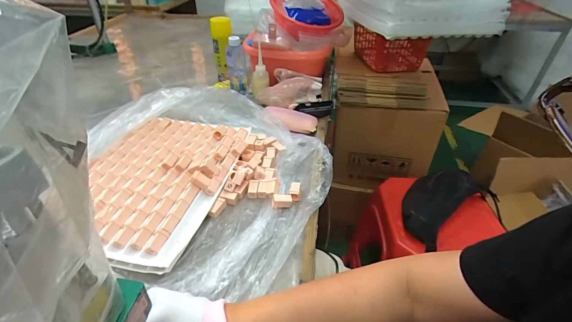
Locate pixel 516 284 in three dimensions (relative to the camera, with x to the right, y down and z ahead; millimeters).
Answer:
(189, 101, 243)

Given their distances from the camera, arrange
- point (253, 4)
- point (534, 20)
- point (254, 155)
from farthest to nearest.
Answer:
1. point (534, 20)
2. point (253, 4)
3. point (254, 155)

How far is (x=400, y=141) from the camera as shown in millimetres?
947

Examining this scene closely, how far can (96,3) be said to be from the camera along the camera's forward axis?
118.3 centimetres

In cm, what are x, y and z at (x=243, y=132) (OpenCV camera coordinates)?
(-10.0, -6.9, 70.8)

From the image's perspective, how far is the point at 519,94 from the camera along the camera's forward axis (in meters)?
2.209

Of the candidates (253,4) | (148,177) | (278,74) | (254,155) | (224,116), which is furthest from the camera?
(253,4)

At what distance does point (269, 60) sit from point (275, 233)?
1.857 feet

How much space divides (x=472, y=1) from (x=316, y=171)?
20.70 inches

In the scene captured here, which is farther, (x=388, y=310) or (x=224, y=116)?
(x=224, y=116)

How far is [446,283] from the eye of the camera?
1.002 feet

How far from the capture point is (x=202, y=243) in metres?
0.509

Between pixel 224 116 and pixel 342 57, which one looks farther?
pixel 342 57

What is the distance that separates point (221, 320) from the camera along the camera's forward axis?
0.322 metres

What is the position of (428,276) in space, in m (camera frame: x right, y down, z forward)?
(0.156, 0.126, 0.324)

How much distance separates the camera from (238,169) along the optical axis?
1.998 ft

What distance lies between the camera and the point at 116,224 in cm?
49.5

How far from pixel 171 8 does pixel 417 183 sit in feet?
6.864

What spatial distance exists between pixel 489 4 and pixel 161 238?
2.802 feet

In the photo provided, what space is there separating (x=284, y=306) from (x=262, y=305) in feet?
0.081

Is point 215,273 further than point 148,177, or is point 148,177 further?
point 148,177

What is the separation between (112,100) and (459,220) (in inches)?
43.07

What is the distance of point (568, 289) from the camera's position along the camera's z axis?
0.207m
